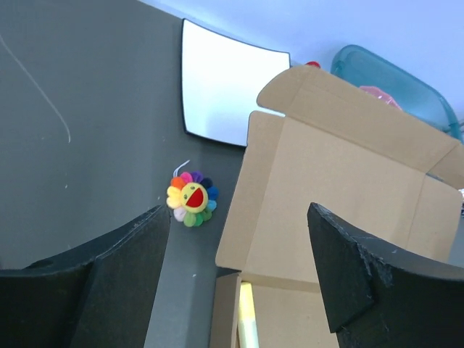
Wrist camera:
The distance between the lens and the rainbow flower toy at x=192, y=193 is 14 inches.
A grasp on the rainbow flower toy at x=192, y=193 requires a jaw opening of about 3 inches.
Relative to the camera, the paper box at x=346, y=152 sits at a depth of 14 inches.
